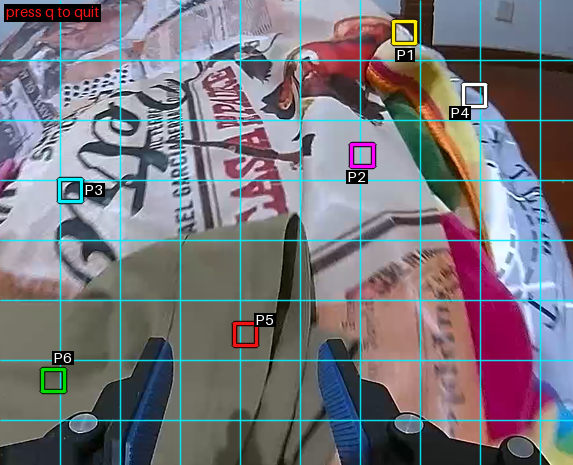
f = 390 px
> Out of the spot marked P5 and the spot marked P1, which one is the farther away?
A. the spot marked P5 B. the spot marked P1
B. the spot marked P1
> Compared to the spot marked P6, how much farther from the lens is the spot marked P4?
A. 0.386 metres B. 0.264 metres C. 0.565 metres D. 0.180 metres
D. 0.180 metres
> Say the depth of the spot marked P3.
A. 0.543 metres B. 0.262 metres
B. 0.262 metres
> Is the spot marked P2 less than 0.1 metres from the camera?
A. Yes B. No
B. No
